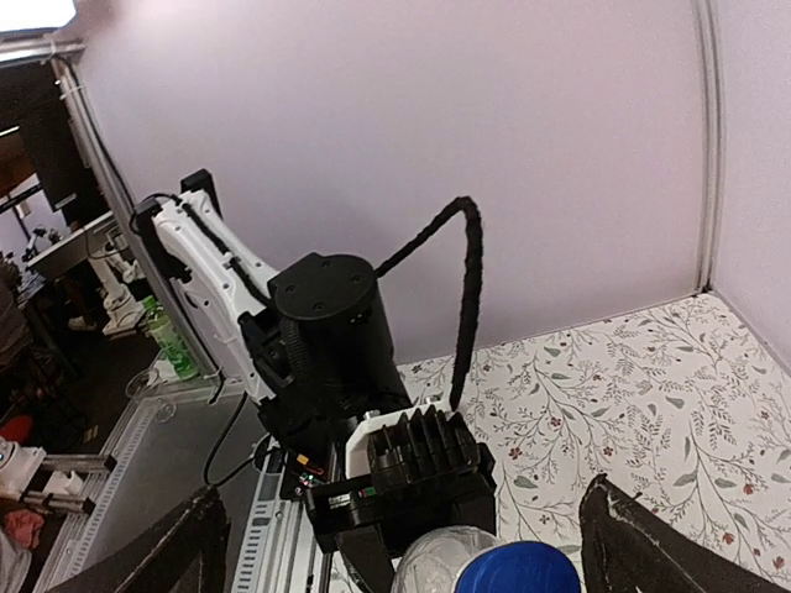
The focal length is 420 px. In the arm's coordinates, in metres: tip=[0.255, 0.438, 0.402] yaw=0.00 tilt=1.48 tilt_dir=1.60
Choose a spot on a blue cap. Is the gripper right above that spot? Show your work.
Blue cap: pixel (523, 567)
Where the gripper would land: below the image
Offset right in the image ≈ 0.026 m
Offset up in the image ≈ -0.014 m (as if seen from straight overhead; perspective puts the point's pixel above the landing spot)
Image right, in the arm's axes = (cos(yaw), sin(yaw)) = (cos(0.00), sin(0.00)) = (1.000, 0.000)
Image up, in the arm's axes = (-sin(yaw), cos(yaw)) = (0.000, 1.000)
Move = offset right · image right + offset up · image up = 0.026 · (1.000, 0.000) + (-0.014) · (0.000, 1.000) = (0.026, -0.014) m
New position = tip + move = (0.255, 0.438) + (0.026, -0.014) = (0.281, 0.424) m
Distance to move = √(0.026² + (-0.014)²) = 0.030 m
Lined up (within 0.02 m)? 0.030 ≥ 0.02, so no
